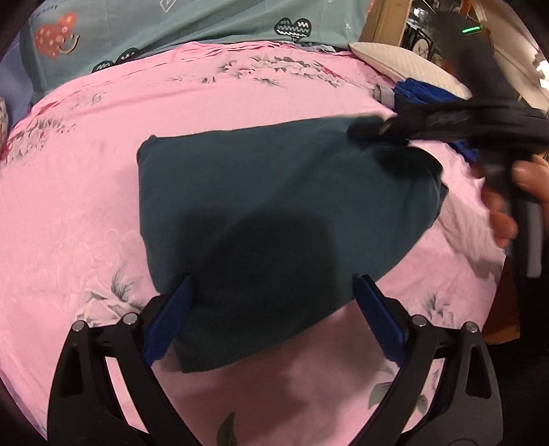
Operator: Please report the distance between the lens and point x=328, y=284. Reply in plain English.
Robot: 11 cm.
Operator: Need to know if the white pillow is further from the camera than point x=437, y=190. Answer yes or no.
Robot: yes
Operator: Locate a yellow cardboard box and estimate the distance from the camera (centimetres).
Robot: This photo doesn't show any yellow cardboard box.
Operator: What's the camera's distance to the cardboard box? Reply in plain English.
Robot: I can't tell, because I don't see any cardboard box.
